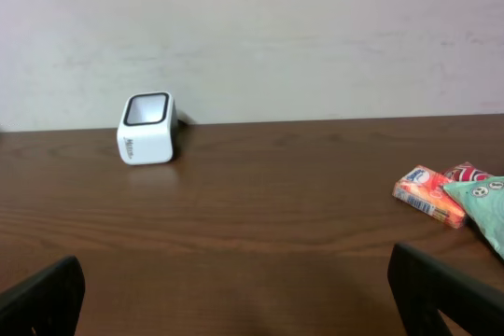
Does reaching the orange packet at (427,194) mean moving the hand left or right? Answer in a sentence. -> Relative to the end effector, the orange packet at (427,194) falls on the right.
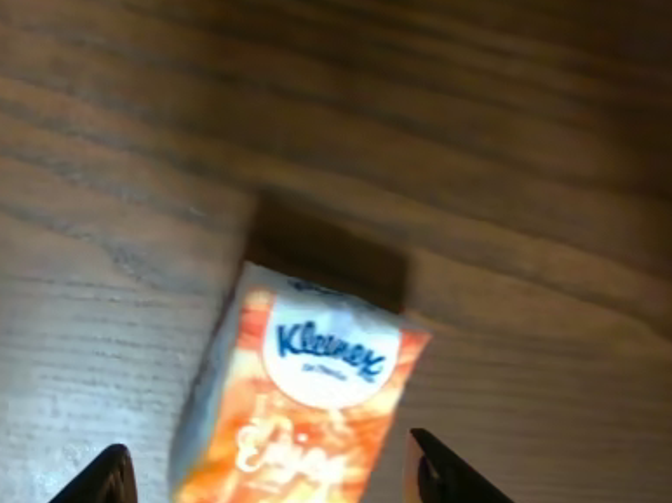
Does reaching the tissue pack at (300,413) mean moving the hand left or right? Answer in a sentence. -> Relative to the end effector, the tissue pack at (300,413) falls on the right.
